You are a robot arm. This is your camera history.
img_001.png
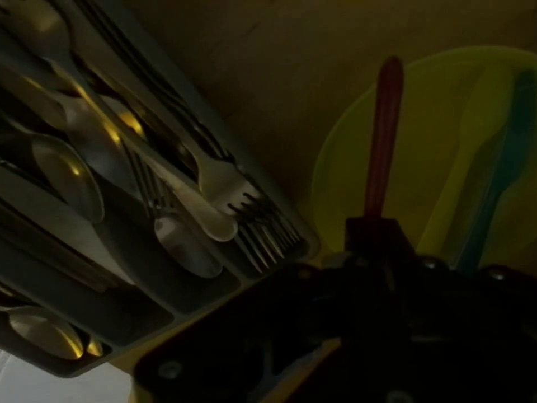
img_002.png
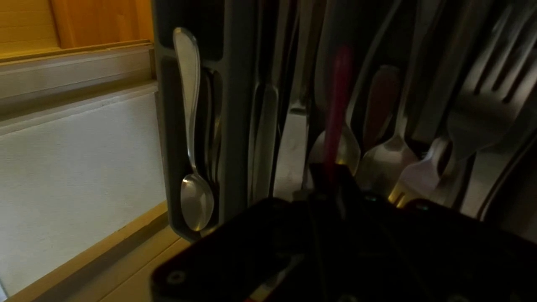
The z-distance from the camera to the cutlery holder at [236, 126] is 231 mm.
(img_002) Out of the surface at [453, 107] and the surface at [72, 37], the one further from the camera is the surface at [72, 37].
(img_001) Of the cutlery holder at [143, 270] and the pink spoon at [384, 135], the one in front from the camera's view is the pink spoon.
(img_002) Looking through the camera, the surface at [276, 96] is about 216 mm away.
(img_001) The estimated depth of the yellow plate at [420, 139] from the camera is 269 mm.
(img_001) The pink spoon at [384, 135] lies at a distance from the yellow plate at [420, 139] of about 131 mm.
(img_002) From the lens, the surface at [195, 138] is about 251 mm away.
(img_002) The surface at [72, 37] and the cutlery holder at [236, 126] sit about 2384 mm from each other.
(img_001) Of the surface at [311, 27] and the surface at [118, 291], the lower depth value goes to the surface at [311, 27].
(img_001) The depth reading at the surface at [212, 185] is 239 mm.
